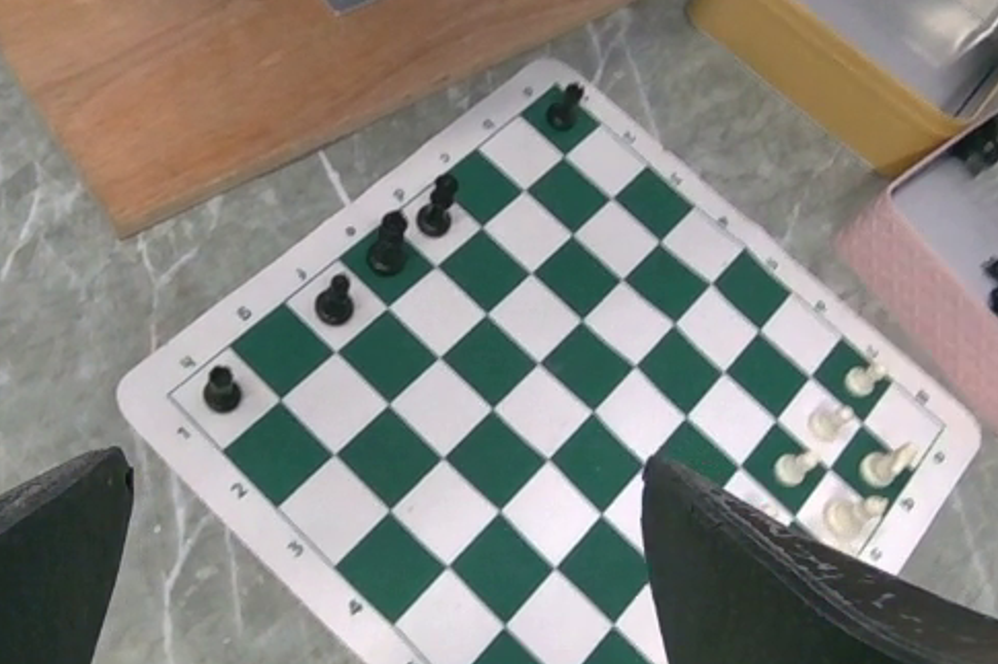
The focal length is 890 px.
Prompt: For the black pawn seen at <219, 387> to end up at the board seen at <599, 334>, does it shift right or left?
Response: right

Prompt: Versus the black chessmen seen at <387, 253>, is the black pawn further right or further left in the image?
Response: left

Prompt: From the black chessmen, is the black pawn down or up in the frame?
Response: down

